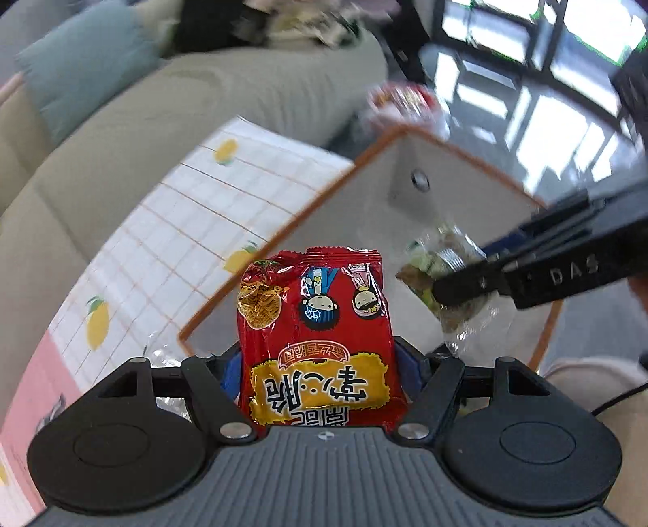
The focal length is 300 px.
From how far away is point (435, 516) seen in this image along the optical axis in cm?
3.5

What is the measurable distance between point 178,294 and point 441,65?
6.895ft

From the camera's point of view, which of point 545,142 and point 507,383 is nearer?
point 507,383

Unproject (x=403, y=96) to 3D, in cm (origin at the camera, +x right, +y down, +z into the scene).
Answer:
(23.1, -51.4, 76.3)

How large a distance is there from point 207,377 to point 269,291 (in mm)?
55

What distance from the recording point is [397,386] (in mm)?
116

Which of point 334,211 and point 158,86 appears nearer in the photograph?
point 334,211

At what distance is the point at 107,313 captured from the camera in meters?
0.331

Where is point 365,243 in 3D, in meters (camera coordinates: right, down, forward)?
(0.046, -0.031, 0.346)

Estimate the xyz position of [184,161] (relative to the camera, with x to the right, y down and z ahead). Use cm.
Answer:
(-24.4, -19.0, 45.6)

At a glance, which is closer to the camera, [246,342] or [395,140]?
[246,342]

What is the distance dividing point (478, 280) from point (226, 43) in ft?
3.133

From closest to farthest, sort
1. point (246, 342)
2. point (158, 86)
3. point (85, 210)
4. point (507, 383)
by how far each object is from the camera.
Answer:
1. point (507, 383)
2. point (246, 342)
3. point (85, 210)
4. point (158, 86)

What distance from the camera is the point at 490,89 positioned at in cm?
144.4

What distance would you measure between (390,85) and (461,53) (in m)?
1.243

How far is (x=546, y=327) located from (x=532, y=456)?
17.9 centimetres

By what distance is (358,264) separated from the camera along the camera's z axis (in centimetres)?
13.9

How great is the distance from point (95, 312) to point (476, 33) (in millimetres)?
2223

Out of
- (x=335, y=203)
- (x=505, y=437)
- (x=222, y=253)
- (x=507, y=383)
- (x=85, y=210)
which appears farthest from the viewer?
(x=85, y=210)

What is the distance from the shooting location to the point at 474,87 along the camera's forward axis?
4.874ft

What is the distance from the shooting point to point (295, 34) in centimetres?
66.4

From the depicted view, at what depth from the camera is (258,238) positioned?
14.29 inches

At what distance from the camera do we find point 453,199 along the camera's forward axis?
307 millimetres
